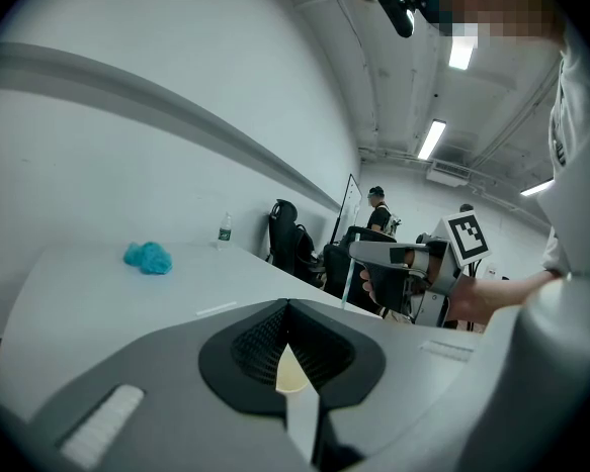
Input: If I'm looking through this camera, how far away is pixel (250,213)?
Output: 51.7 inches
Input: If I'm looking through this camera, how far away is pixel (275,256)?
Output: 53.6 inches
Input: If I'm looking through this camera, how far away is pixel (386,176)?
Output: 148.8 inches
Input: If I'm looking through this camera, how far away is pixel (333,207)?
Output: 128.3 inches
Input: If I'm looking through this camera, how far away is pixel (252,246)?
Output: 57.5 inches
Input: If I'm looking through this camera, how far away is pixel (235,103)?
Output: 27.0 inches
